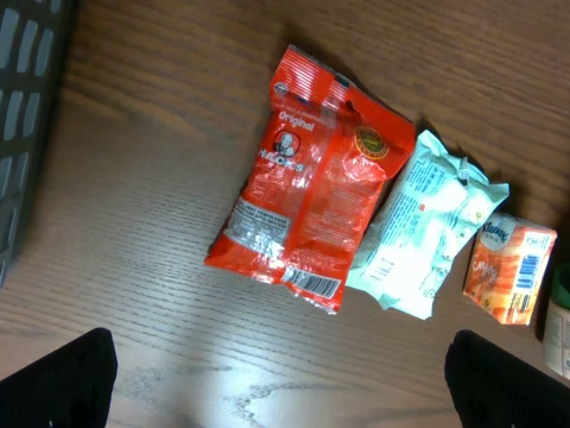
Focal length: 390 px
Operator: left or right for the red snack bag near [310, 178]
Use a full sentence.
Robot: Relative to the end effector, the red snack bag falls on the right.
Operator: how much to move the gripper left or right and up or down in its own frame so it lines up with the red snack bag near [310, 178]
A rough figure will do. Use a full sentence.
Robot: In gripper coordinates, pointing the fingers straight at the red snack bag near [310, 178] calls for a shift of 2 centimeters right and 2 centimeters down.
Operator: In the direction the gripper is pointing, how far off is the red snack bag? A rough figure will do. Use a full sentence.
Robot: Along the tool axis, the red snack bag sits beyond the tool tip by 18 centimeters.
